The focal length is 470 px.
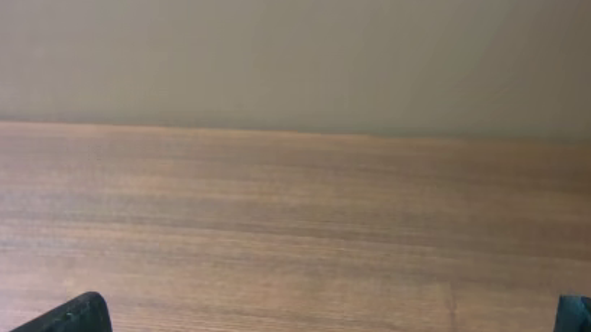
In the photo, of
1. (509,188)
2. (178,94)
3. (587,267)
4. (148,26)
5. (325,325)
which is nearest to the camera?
(325,325)

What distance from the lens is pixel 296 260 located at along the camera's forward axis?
1.317ft

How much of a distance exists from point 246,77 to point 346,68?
13.4 cm

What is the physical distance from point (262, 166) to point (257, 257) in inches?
6.48

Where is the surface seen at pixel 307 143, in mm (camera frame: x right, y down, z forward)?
(16, -29, 606)

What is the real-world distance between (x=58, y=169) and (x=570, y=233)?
550 mm

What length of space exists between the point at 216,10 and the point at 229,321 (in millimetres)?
399

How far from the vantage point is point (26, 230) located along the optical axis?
46.0 centimetres

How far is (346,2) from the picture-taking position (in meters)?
0.565

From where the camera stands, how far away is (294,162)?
56.2cm

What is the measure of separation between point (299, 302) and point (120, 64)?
1.470ft

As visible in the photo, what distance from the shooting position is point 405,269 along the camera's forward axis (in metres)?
0.385

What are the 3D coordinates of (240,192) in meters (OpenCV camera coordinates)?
(-0.057, 0.028, 0.505)

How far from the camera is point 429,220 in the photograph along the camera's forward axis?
0.443 meters

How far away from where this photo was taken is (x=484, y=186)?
0.493 metres

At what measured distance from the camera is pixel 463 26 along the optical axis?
21.89 inches

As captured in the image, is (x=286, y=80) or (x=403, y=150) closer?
(x=403, y=150)

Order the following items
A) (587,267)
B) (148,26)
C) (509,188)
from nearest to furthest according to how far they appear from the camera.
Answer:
(587,267) < (509,188) < (148,26)

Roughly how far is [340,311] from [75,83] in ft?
1.704

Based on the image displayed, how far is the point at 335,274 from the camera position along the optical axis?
382 millimetres

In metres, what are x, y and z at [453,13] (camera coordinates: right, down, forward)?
(0.193, -0.187, 0.551)

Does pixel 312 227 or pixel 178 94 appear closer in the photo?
pixel 312 227

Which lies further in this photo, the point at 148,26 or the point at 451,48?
the point at 148,26
